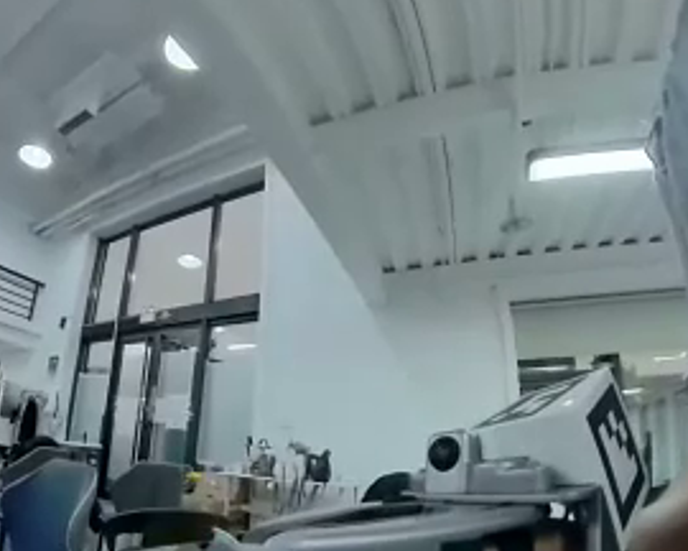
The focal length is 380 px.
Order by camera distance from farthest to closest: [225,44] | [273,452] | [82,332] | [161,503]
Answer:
[82,332], [273,452], [161,503], [225,44]

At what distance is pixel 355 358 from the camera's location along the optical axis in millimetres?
3652

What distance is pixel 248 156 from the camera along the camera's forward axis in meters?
5.07

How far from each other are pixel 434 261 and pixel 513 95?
1.94 meters

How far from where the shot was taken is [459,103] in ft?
6.52

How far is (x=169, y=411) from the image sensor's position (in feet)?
13.92

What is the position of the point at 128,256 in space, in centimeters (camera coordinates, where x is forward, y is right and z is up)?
(557.2, -336.3, 42.2)

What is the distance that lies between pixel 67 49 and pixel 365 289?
478.6 centimetres

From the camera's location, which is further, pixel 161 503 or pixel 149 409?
pixel 149 409

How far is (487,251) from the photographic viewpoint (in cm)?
353.0

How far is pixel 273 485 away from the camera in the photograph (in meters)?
2.62

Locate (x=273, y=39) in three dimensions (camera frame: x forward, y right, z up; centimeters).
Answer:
(166.7, -24.8, 106.6)

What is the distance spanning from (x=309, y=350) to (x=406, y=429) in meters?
1.18

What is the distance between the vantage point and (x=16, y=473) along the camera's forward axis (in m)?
1.26

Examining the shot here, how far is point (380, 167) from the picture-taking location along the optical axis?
2.54m

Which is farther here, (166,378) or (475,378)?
(166,378)

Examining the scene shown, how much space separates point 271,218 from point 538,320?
116.87 inches

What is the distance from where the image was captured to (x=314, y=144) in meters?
2.17

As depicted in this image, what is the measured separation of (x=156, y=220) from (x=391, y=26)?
5.08 metres

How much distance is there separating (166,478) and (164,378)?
3017mm

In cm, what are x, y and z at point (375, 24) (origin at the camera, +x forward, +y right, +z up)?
(168.2, 19.5, 109.7)

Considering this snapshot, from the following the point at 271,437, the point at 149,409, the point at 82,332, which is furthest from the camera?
the point at 82,332

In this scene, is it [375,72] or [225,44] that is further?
[375,72]
